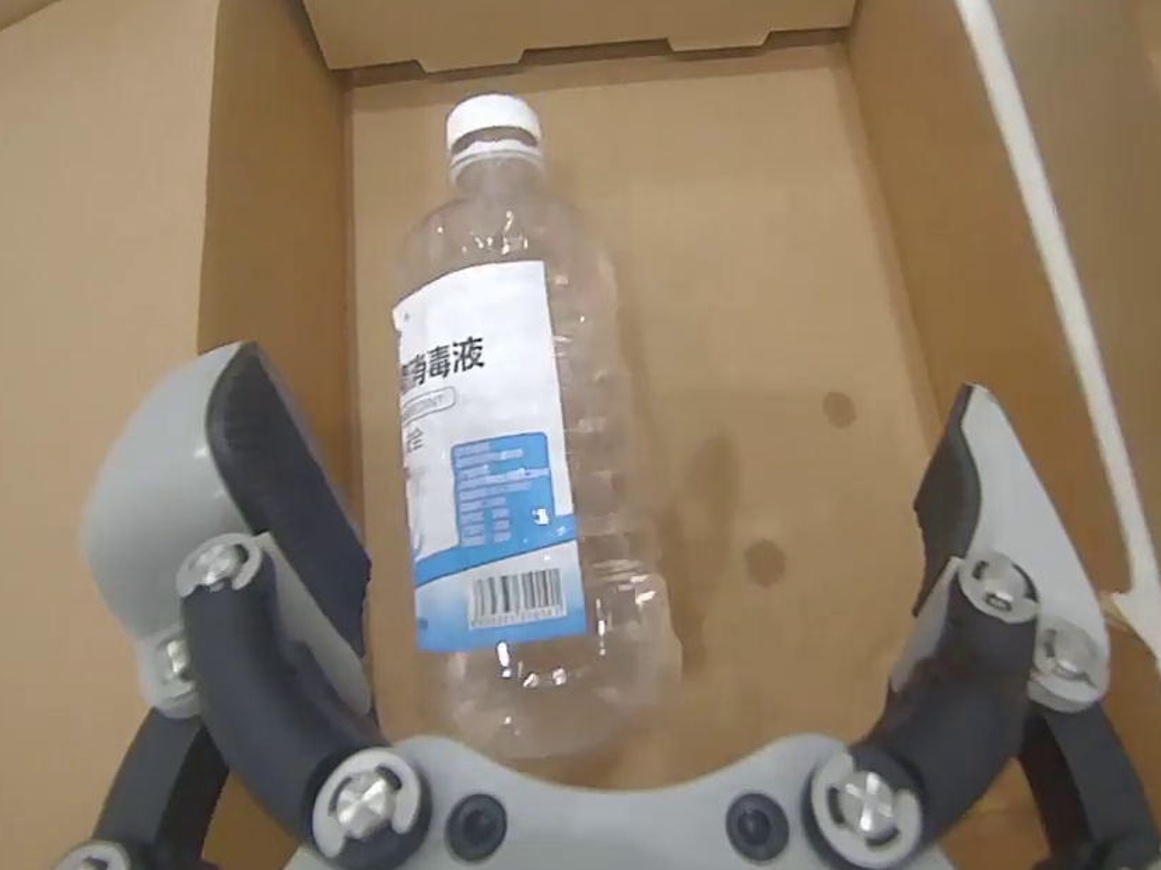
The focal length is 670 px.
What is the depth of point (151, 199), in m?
0.183
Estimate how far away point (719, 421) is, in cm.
22.7
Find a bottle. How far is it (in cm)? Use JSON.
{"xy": [539, 588], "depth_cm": 14.9}
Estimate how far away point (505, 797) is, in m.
0.061
